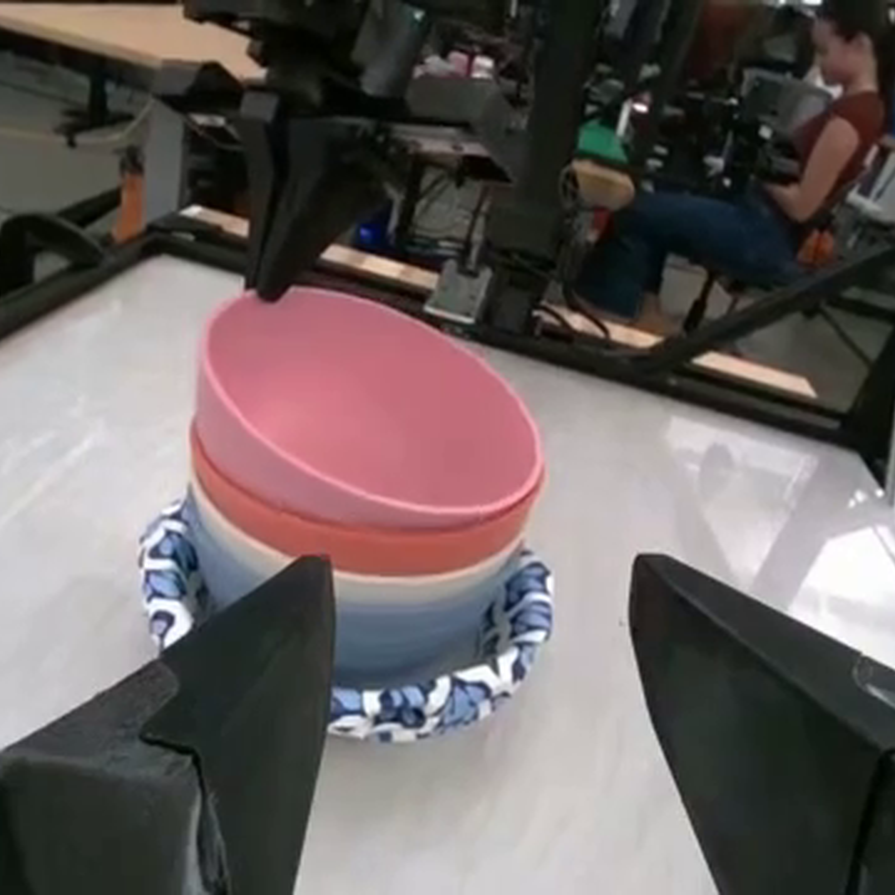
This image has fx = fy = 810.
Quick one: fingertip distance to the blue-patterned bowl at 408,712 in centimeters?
20.8 centimeters away.
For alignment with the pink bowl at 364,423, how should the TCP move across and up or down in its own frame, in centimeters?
To line the gripper up with the pink bowl at 364,423 in its own frame, it should move 3.2 centimeters left and 5.9 centimeters down.
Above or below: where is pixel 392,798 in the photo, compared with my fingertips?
In the photo, pixel 392,798 is below the fingertips.
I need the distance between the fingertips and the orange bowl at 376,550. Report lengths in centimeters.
My estimate: 17.6 centimeters.
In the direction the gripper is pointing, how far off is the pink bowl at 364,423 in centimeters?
25.8 centimeters more.
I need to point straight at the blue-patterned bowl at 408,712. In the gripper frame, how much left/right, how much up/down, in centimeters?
Move the gripper 1.1 centimeters left and 13.9 centimeters down.
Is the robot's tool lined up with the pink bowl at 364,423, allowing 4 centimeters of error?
No.
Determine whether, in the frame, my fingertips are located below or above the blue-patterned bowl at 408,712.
In the frame, the fingertips are above the blue-patterned bowl at 408,712.
